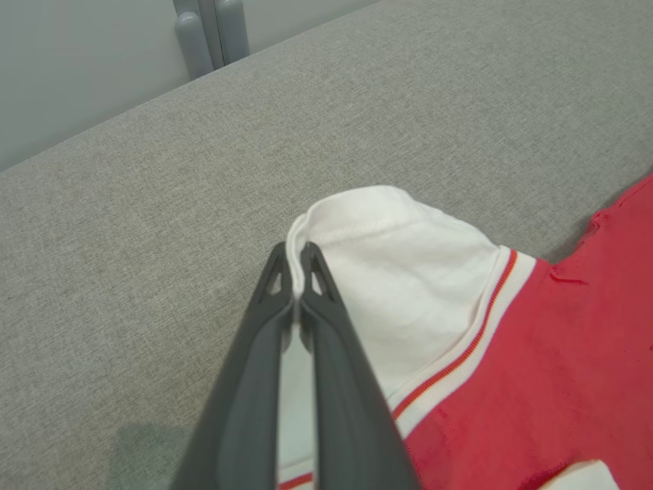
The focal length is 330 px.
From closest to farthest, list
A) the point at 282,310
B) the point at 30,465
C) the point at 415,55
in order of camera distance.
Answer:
the point at 282,310, the point at 30,465, the point at 415,55

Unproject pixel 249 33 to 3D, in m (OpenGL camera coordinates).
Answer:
(-0.123, 0.345, -0.507)

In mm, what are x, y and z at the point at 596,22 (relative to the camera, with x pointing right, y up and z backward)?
(235, 193, -292)

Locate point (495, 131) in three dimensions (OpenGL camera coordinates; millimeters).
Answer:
(112, 76, -227)

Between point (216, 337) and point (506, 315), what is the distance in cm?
14.2

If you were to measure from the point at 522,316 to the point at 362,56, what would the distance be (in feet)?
0.680

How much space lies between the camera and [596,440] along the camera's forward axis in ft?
0.521

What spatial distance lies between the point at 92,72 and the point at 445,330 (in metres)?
0.506

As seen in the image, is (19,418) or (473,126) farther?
(473,126)

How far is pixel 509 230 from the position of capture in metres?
0.202

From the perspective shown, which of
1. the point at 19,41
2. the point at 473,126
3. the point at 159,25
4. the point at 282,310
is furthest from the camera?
the point at 159,25

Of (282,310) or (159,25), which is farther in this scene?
(159,25)

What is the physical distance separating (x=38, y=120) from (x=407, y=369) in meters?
0.531

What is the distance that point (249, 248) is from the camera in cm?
17.9

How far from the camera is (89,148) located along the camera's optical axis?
0.668 feet

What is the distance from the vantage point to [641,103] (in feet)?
0.841

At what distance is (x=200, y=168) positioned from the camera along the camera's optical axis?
19.7 centimetres

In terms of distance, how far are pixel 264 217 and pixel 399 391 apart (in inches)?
4.37

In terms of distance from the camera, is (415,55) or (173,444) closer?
(173,444)

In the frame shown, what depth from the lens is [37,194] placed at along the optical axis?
18.3 cm

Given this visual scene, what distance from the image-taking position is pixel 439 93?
0.236 metres

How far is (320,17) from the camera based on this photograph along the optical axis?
573 millimetres

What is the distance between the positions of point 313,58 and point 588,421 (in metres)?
0.276
